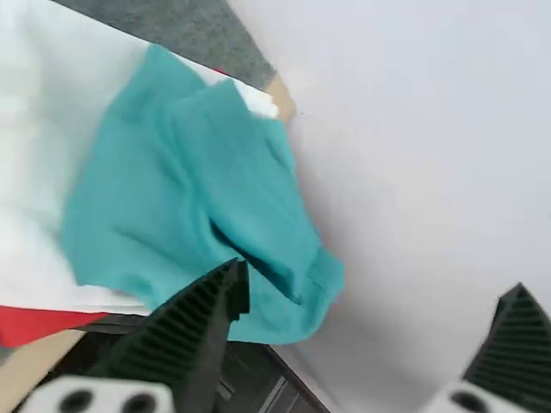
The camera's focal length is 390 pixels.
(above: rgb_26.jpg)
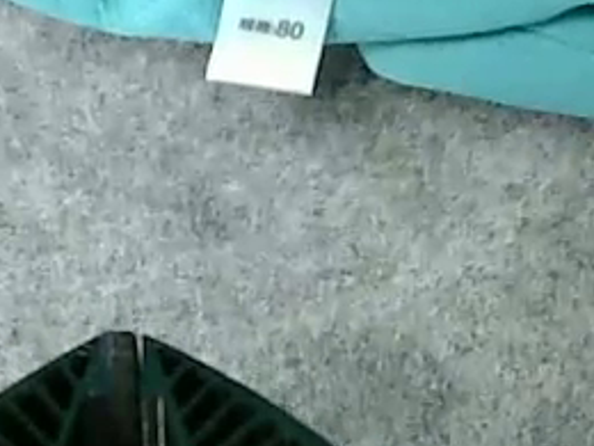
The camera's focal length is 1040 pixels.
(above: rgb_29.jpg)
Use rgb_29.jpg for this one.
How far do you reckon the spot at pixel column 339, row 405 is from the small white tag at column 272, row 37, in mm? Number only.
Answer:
74
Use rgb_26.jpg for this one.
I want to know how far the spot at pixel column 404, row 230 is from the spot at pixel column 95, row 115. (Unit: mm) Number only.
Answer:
304
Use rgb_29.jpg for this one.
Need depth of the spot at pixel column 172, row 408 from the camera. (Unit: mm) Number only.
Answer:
116
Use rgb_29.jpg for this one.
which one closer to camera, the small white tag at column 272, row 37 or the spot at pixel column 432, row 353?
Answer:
small white tag at column 272, row 37
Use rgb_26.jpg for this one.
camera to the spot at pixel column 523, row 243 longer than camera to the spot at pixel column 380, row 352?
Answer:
no
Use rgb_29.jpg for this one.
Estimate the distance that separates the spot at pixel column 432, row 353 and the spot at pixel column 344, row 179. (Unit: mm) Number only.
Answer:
35
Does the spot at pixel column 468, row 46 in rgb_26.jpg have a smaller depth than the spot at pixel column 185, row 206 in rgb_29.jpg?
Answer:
no
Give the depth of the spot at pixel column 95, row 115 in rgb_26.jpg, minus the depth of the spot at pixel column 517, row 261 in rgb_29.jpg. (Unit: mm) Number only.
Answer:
72
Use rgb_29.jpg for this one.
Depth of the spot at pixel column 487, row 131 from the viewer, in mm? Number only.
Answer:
169
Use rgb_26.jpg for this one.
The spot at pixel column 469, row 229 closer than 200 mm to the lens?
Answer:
no
